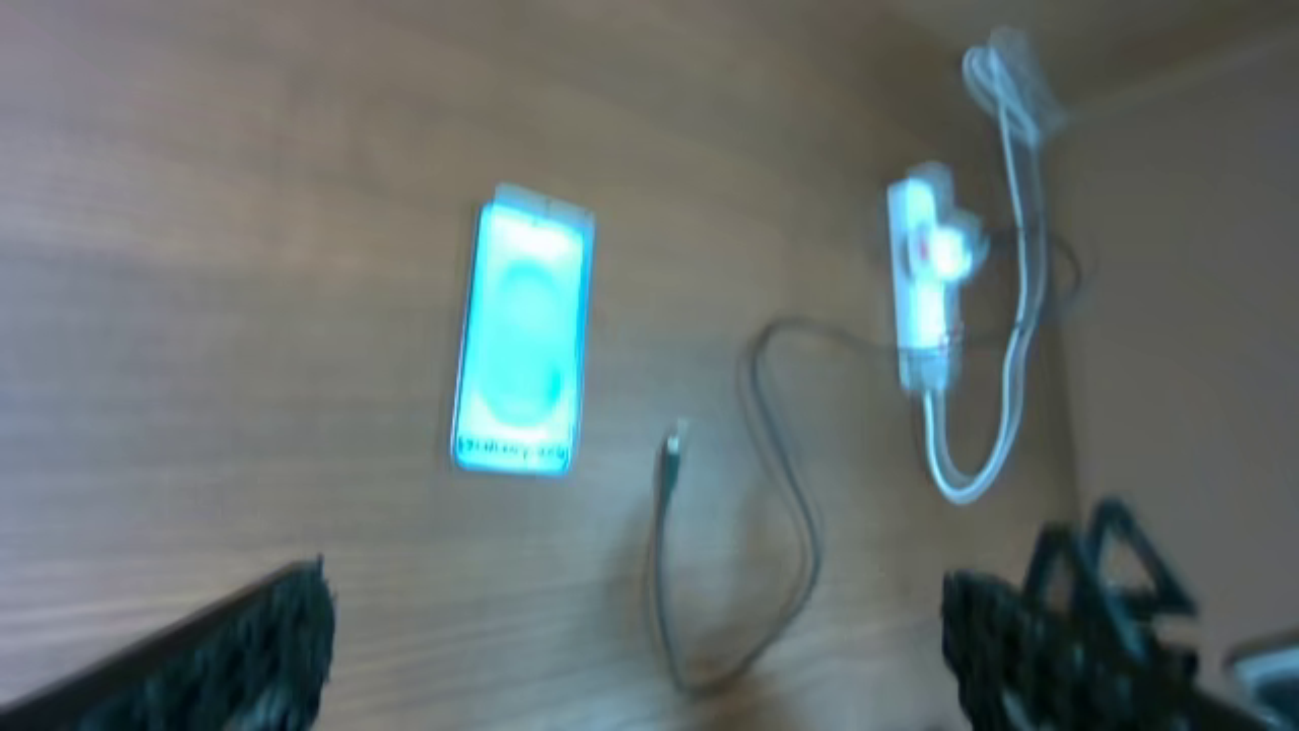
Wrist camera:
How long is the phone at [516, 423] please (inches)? 6.4
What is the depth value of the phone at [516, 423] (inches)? 14.4
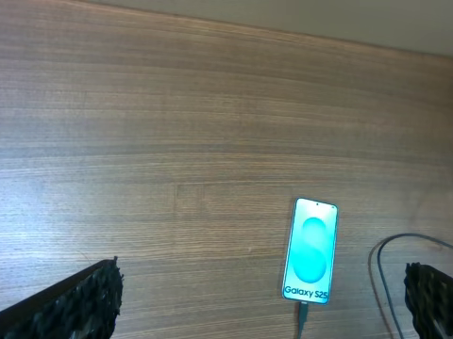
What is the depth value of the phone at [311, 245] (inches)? 17.7
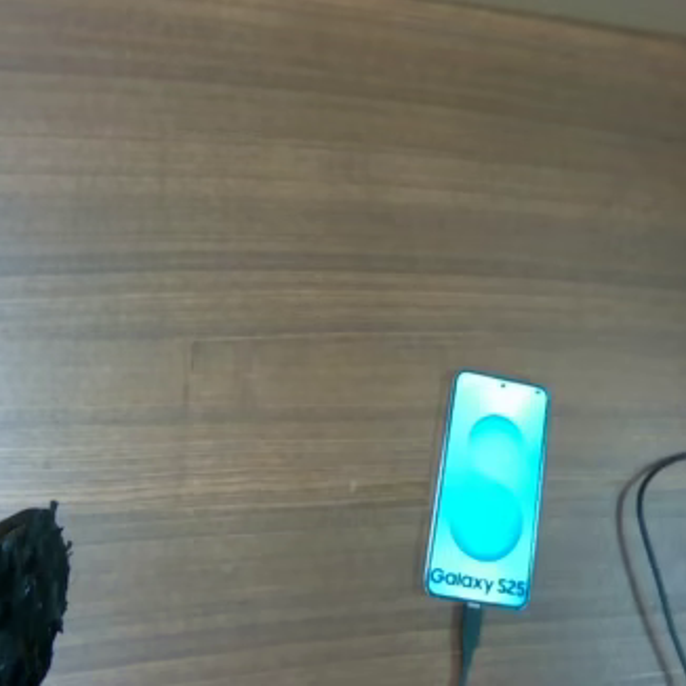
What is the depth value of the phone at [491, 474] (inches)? 17.8
